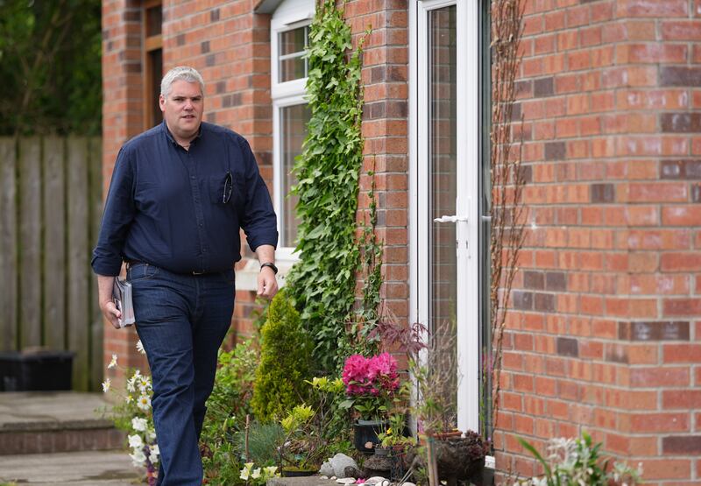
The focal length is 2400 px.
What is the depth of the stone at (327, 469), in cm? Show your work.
Edges: (329, 458), (329, 478)
Actual span: about 9.8 cm
Span in the image = 478 - 458 = 20 px
Distance = focal length * actual span / span in the image = 2400 * 9.8 / 20 = 1176.0 cm
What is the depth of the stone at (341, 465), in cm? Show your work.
Edges: (329, 465), (357, 465)
Actual span: about 13.6 cm
Span in the image = 357 - 329 = 28 px
Distance = focal length * actual span / span in the image = 2400 * 13.6 / 28 = 1165.7 cm
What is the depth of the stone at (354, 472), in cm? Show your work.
Edges: (344, 471), (364, 472)
Actual span: about 9.5 cm
Span in the image = sqrt((364 - 344)^2 + (472 - 471)^2) = 20 px
Distance = focal length * actual span / span in the image = 2400 * 9.5 / 20 = 1140.0 cm
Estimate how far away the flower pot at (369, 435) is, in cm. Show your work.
Edges: (369, 420), (369, 454)
Actual span: about 17.0 cm
Span in the image = 454 - 420 = 34 px
Distance = focal length * actual span / span in the image = 2400 * 17.0 / 34 = 1200.0 cm
